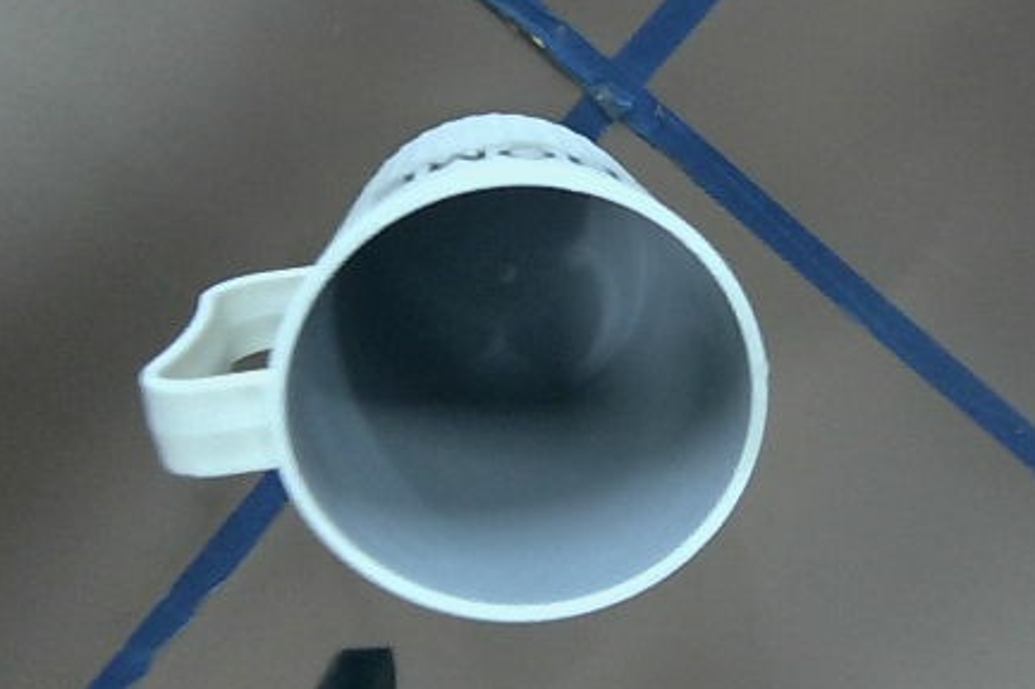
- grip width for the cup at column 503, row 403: 8cm
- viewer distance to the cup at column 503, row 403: 28cm
